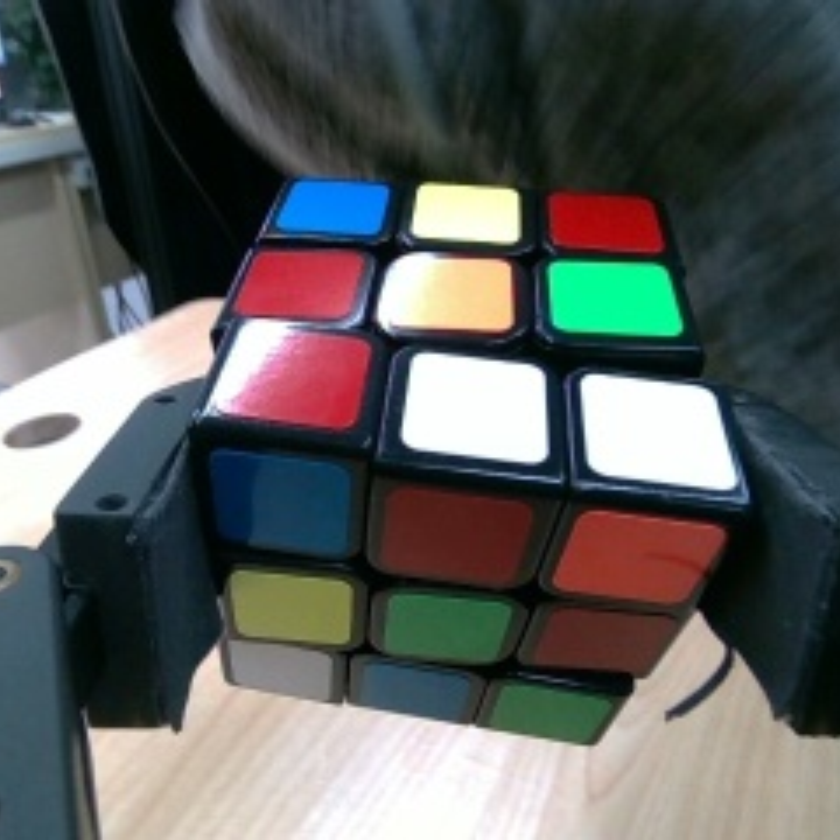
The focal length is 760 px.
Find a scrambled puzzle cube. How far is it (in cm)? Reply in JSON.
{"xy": [467, 463], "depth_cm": 8.1}
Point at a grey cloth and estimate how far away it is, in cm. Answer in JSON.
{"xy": [733, 106], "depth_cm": 12.1}
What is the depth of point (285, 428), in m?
0.083
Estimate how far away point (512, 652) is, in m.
0.098
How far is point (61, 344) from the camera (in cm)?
196.4
